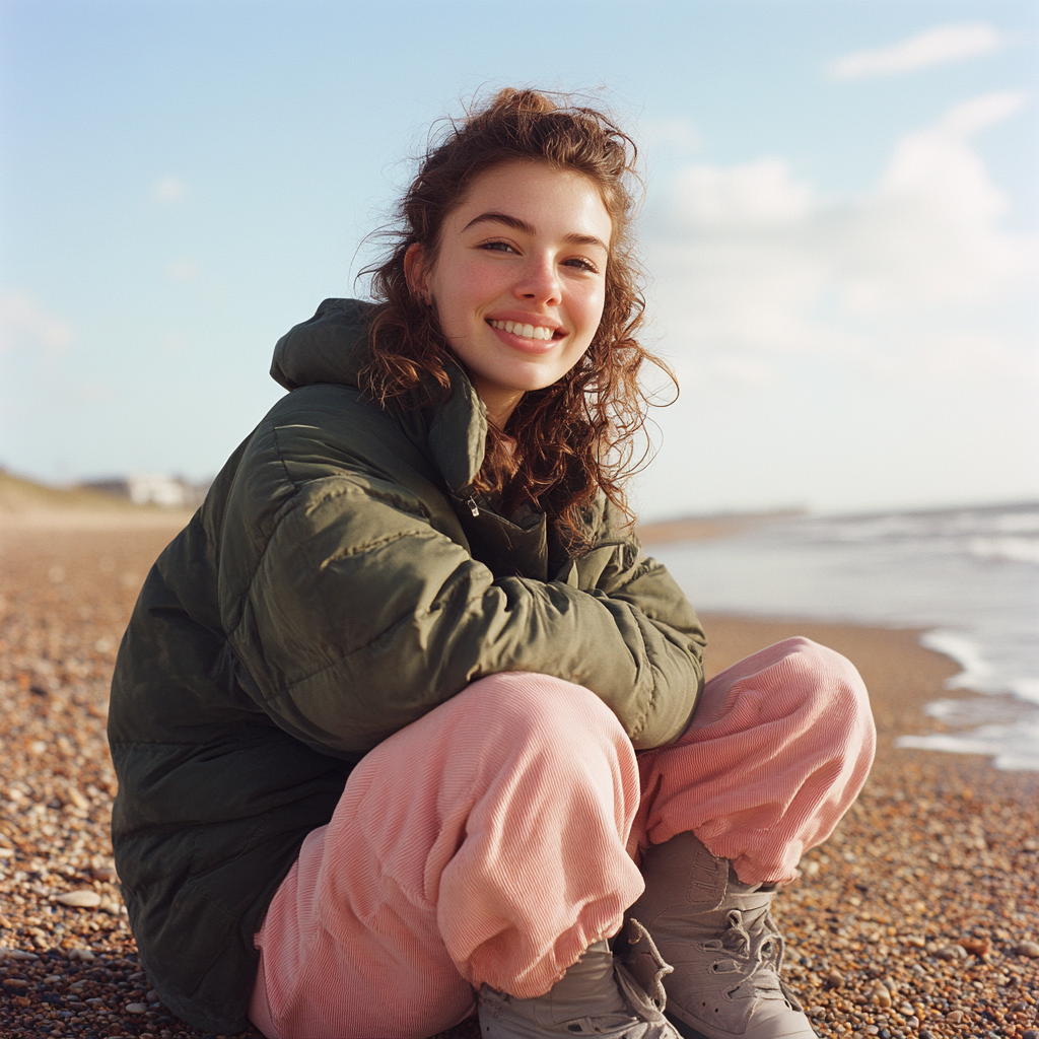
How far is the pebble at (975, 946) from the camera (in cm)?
305.2
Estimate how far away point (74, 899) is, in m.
3.039
